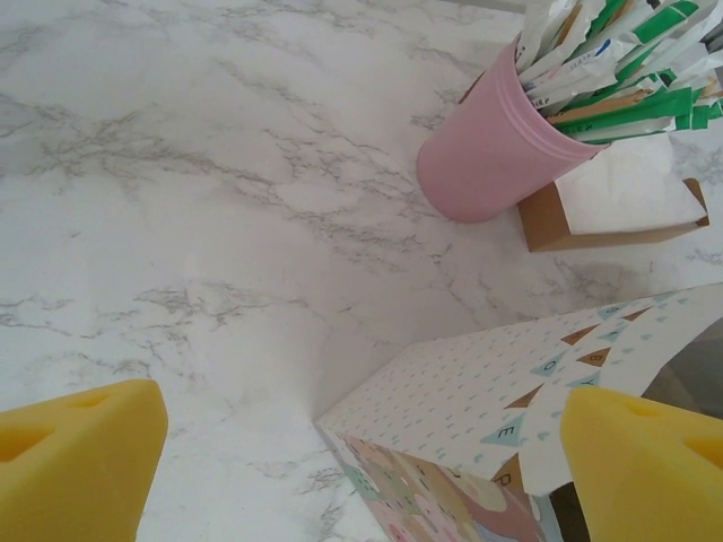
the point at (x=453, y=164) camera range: 15.5 in
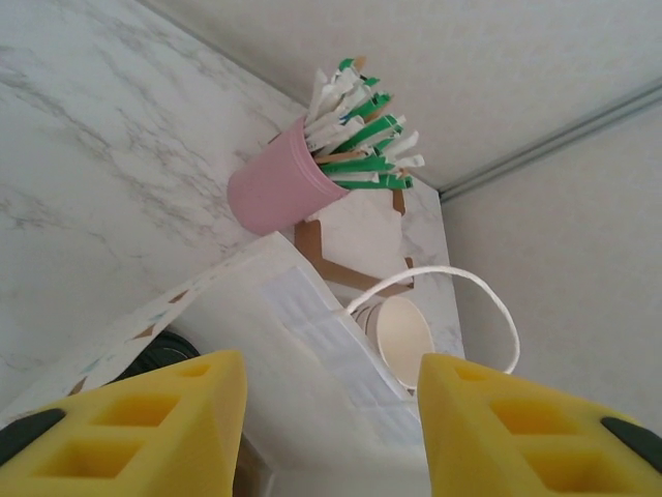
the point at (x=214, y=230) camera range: 19.9 in
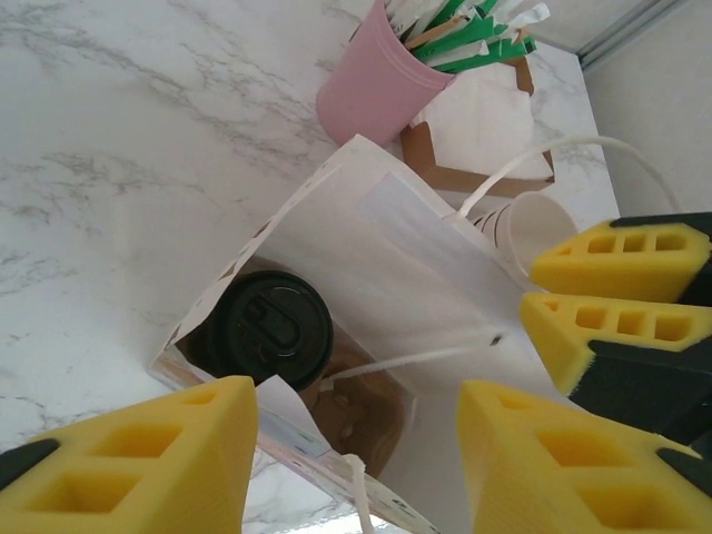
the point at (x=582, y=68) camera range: 34.0 in
